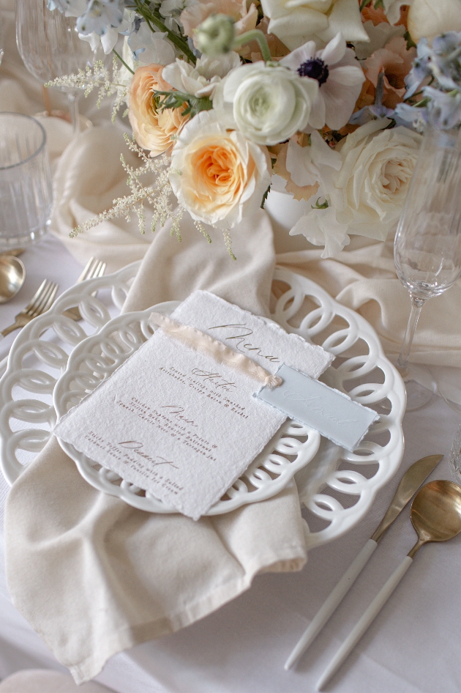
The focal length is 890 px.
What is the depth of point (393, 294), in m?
0.76
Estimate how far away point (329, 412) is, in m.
0.66
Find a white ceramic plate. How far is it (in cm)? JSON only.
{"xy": [103, 367], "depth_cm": 70.0}
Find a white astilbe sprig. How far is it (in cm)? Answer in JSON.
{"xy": [143, 195], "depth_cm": 69.9}
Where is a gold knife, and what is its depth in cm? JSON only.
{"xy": [366, 551], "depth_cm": 63.4}
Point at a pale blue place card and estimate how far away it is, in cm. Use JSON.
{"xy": [319, 407], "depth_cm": 66.1}
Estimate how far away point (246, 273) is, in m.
0.76
